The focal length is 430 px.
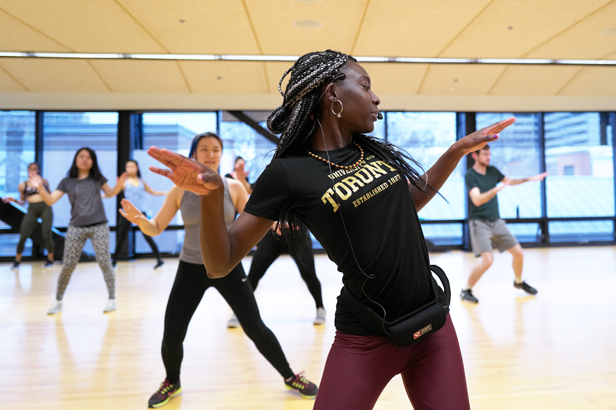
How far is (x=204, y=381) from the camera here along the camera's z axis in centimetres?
274

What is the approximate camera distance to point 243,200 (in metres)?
2.70

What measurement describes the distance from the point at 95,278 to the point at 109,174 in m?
2.76

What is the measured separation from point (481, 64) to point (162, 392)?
6889mm

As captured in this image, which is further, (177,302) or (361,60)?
(361,60)

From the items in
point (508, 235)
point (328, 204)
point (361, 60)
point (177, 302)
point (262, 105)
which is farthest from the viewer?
point (262, 105)

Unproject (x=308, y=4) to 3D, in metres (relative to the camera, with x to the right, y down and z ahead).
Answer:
(0.00, -2.48, 5.30)

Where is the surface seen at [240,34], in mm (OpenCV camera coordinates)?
(-932, -2376, 5969)

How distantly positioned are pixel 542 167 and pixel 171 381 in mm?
9083

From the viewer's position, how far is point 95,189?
4387 millimetres

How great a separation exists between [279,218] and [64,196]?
888 cm

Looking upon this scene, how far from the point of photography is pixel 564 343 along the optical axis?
3287mm

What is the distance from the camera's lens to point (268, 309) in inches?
175

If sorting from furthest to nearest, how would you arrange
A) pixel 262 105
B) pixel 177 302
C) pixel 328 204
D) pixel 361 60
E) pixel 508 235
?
pixel 262 105, pixel 361 60, pixel 508 235, pixel 177 302, pixel 328 204

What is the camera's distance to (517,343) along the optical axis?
3.30 m

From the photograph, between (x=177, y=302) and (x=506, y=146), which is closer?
(x=177, y=302)

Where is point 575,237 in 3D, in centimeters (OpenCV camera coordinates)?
(582, 70, 933)

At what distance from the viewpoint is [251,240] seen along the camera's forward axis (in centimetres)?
115

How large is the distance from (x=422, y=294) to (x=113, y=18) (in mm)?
5805

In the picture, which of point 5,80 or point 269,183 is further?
point 5,80

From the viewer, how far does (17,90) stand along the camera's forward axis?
7.63 meters

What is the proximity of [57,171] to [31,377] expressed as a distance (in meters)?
6.61

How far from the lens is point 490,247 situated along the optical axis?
15.0 feet
